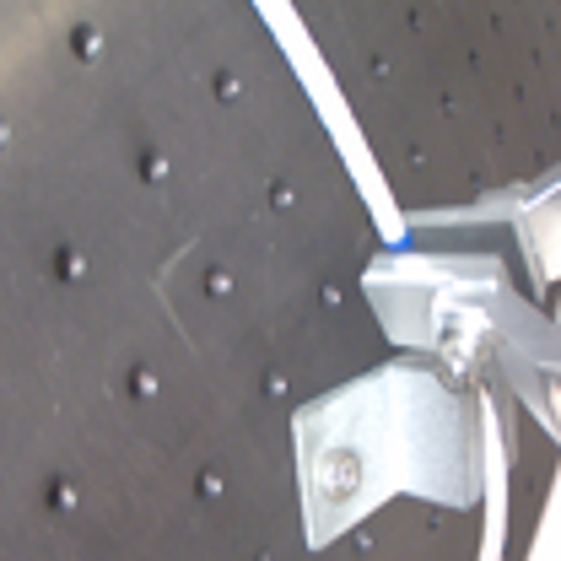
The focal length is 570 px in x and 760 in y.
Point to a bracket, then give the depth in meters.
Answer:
[401, 428], 0.157 meters

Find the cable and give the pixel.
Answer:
(310, 94)

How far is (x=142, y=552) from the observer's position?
0.378 feet

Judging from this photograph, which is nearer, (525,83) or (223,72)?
(223,72)

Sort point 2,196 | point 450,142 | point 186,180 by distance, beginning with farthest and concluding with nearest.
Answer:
point 450,142 → point 186,180 → point 2,196

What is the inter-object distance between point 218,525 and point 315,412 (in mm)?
32

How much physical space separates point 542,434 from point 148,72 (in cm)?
19.2

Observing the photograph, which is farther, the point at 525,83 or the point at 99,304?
the point at 525,83

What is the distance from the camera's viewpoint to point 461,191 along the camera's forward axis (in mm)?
186

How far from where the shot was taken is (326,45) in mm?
149

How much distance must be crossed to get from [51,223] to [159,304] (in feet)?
0.086

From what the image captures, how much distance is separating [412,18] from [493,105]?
0.046 meters

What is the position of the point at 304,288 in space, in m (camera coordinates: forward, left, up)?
(0.143, -0.006, -0.002)

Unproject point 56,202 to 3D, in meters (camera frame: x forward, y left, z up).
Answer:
(0.105, 0.043, 0.011)

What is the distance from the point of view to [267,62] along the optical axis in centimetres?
13.6

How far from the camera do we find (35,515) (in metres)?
0.101

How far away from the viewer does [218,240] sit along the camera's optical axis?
12.8 centimetres

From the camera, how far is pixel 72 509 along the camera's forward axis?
0.106 meters

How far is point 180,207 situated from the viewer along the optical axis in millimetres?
122
